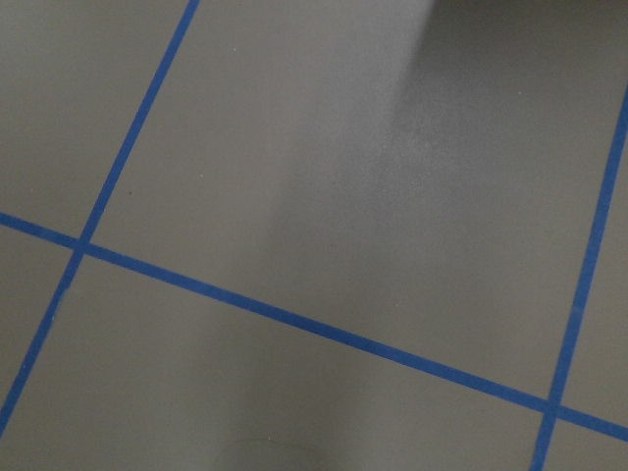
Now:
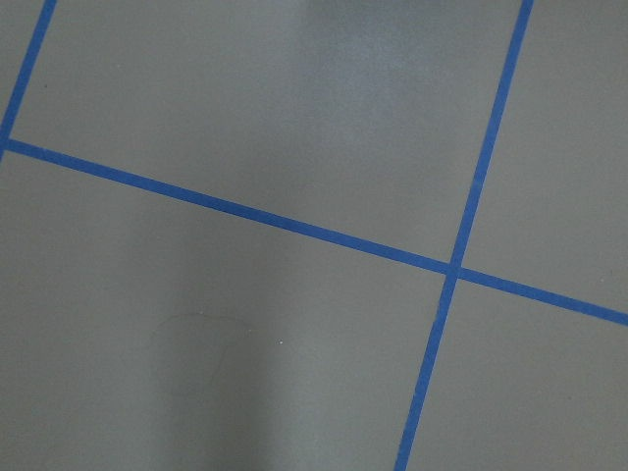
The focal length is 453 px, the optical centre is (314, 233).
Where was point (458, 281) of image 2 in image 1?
[558, 421]
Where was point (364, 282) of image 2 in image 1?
[450, 416]
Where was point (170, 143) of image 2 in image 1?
[247, 254]
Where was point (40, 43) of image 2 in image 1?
[129, 151]
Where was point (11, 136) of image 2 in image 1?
[91, 241]
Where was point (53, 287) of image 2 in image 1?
[117, 400]
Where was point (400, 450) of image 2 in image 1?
out of view
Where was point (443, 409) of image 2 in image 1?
out of view
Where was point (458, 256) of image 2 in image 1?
[557, 393]
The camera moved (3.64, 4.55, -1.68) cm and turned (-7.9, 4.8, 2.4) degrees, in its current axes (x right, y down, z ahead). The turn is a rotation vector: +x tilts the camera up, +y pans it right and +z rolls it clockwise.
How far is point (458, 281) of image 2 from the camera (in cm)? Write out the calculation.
Same point in image 1: (558, 421)
Lens distortion: small
Without the rotation = (558, 421) rotated by (7.9, -4.8, -2.4) degrees = (508, 337)
Shift in y = 337 - 281 = 56 px
Pixels from centre = 337 - 233 = 104 px
Depth = (focal length · move down - pixels from centre · move ahead) / shift = (453 · 4.55 - 104 · (-1.68)) / 56 = (2061.15 - (-174.72)) / 56 = 2235.87 / 56 = 39.9 cm
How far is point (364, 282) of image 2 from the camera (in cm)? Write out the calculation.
Same point in image 1: (450, 416)
Lens distortion: small
Without the rotation = (450, 416) rotated by (7.9, -4.8, -2.4) degrees = (410, 339)
Shift in y = 339 - 282 = 57 px
Pixels from centre = 339 - 233 = 106 px
Depth = (focal length · move down - pixels from centre · move ahead) / shift = (453 · 4.55 - 106 · (-1.68)) / 57 = (2061.15 - (-178.08)) / 57 = 2239.23 / 57 = 39.3 cm
